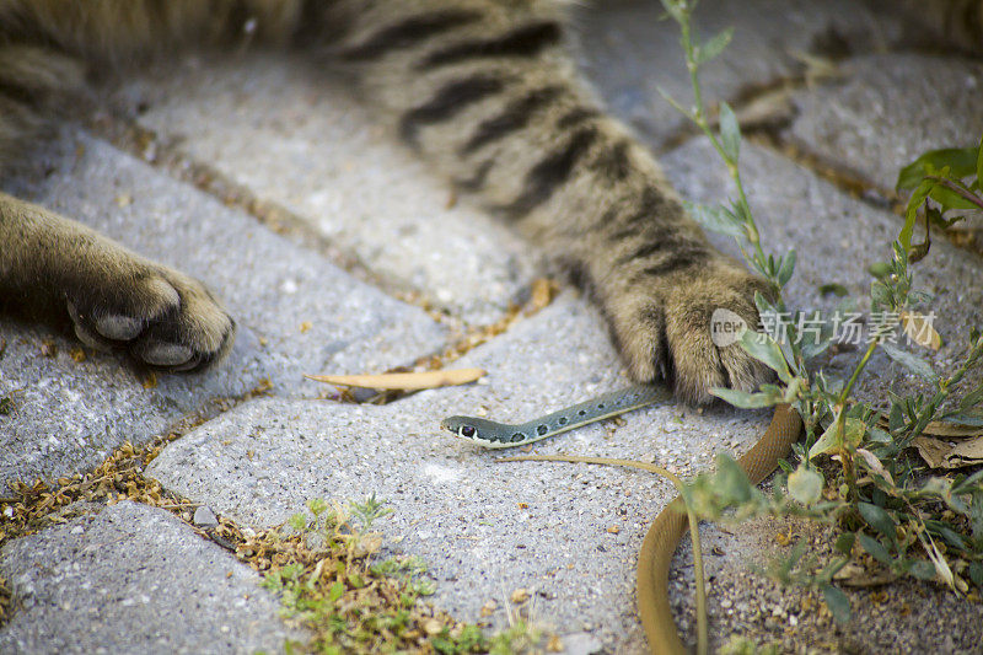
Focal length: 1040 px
Depth reading at the brown fallen leaf located at (404, 379)?
253 mm, roughly.
How long would a straight line from the spot at (363, 554) to the brown fallen leaf located at (404, 379) be?
approx 59 mm
distance camera the spot at (216, 529)
Its depth is about 211 mm.
distance camera the spot at (316, 68)
Somewhere near 341 mm.
Estimate the distance from the camera to the spot at (363, 554).
Somewhere near 204 mm.
Depth reading at the spot at (173, 382)?
Depth: 242 mm.
Any idea how far the spot at (316, 68) is from the spot at (216, 529)?
I get 182 mm.
